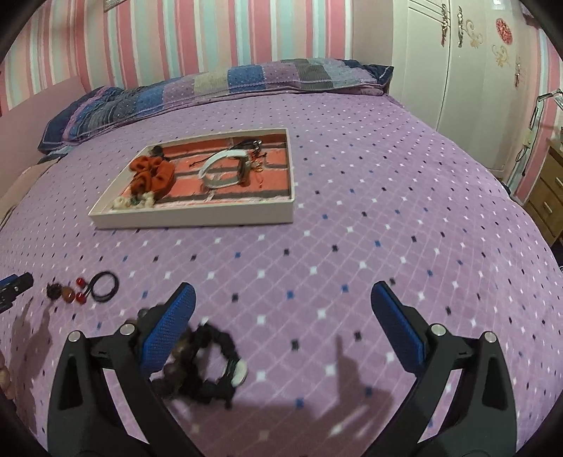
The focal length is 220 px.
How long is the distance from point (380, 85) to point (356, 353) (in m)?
1.157

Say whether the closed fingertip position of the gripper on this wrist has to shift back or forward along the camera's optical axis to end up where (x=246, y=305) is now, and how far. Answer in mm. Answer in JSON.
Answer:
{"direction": "forward", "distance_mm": 59}

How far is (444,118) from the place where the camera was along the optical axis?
3.043 feet

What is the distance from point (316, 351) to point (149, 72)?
190.0 cm

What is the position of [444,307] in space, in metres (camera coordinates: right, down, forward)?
(0.165, 0.084, 0.161)

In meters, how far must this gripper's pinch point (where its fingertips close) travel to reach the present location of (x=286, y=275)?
0.083

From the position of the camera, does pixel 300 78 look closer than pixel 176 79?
Yes

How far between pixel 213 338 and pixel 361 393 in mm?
124

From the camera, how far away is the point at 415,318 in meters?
0.071

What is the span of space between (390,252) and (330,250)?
6.9 centimetres

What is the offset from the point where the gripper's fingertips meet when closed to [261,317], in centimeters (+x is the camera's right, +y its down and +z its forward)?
(-1.8, 4.6, 4.9)

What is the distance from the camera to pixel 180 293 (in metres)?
0.093

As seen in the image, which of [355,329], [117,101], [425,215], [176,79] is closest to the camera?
[355,329]

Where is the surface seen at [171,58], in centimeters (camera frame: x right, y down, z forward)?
(-79.9, -121.2, 109.4)

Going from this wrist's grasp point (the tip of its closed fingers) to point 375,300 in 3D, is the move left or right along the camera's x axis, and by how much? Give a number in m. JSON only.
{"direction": "right", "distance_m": 0.049}

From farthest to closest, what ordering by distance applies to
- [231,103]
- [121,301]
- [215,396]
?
[231,103] → [121,301] → [215,396]

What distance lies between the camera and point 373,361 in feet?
0.451

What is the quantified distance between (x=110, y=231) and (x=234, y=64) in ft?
4.868

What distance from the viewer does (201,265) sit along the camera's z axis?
8.82 inches

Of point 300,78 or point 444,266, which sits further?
point 300,78

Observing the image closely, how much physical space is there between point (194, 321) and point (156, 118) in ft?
3.094

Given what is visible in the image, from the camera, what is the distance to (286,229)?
258mm

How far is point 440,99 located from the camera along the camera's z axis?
2.796 ft

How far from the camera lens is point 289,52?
1.180 m

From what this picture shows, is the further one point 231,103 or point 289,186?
point 231,103

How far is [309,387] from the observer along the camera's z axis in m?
0.127

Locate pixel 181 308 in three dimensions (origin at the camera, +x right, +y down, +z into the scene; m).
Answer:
(-0.047, 0.040, 0.089)
